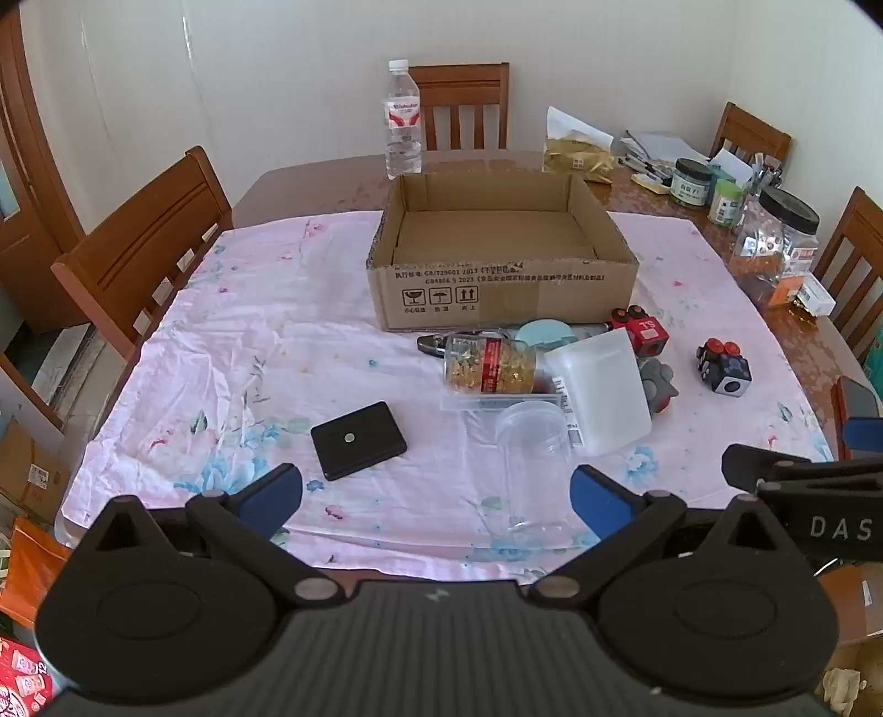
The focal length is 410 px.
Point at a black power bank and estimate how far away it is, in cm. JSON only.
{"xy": [366, 437], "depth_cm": 31.1}
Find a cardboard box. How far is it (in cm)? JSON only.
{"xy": [507, 247], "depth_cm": 47.1}
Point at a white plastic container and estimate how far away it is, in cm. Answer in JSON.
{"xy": [596, 372], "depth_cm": 27.4}
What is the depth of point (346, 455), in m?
0.300
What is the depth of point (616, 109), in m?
1.184
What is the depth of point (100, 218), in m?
1.373
